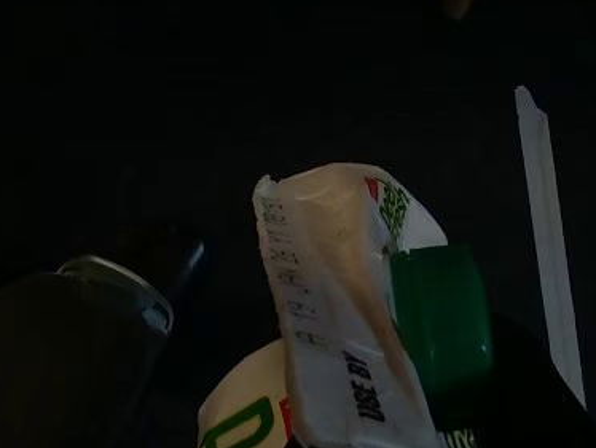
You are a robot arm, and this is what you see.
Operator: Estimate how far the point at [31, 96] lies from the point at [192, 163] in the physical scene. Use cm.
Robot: about 16.8 cm
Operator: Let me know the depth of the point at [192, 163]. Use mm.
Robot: about 674 mm
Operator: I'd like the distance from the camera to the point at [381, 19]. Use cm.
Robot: about 66.4 cm
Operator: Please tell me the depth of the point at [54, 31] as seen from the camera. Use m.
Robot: about 0.664 m
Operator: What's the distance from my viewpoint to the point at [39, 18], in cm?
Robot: about 66.1 cm
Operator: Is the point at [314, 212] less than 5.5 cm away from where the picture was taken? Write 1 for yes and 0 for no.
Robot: 0
